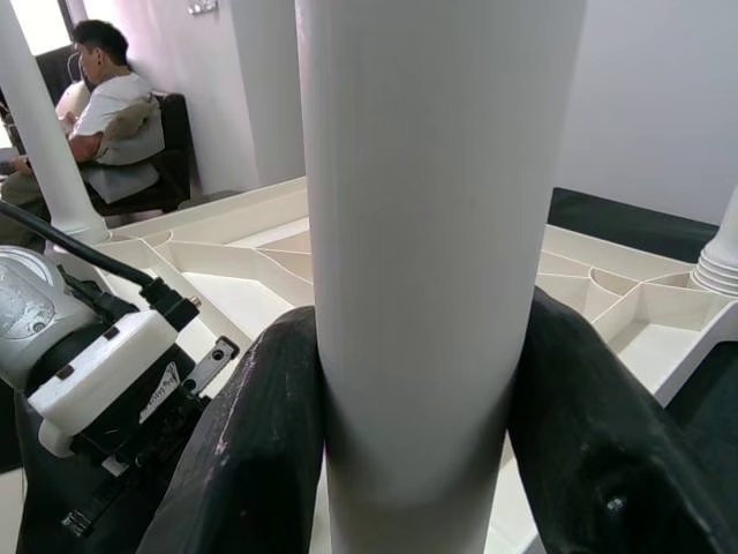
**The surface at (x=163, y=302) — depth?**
The surface at (x=163, y=302) sits about 20.2 cm away.

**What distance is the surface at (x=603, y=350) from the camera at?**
6.6 cm, roughly.

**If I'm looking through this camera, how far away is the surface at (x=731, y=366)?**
It's roughly 36.6 cm from the lens.

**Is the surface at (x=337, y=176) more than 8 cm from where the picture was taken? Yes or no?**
No

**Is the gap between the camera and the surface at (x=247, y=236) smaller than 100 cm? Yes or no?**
Yes

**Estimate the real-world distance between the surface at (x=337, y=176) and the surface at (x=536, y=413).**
They're about 4.4 cm apart.

